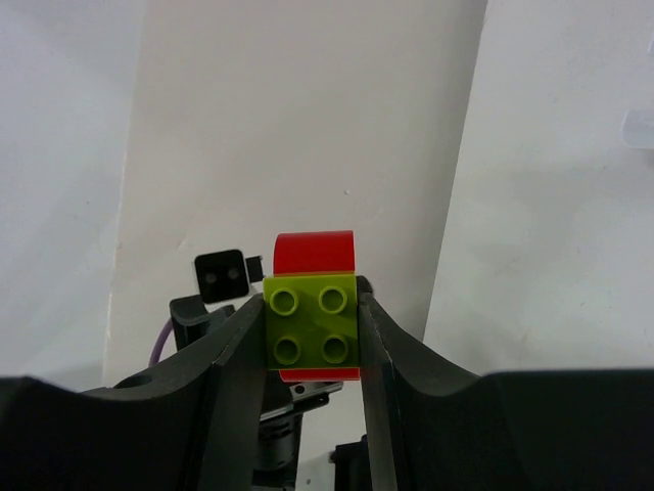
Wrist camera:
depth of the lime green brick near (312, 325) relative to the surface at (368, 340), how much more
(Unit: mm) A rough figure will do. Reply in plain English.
Estimated 32 millimeters.
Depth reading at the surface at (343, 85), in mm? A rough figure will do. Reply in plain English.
Somewhere near 687 millimeters.
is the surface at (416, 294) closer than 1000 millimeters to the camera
Yes.
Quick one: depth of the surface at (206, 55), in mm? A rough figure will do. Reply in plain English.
It's 662 millimeters away.
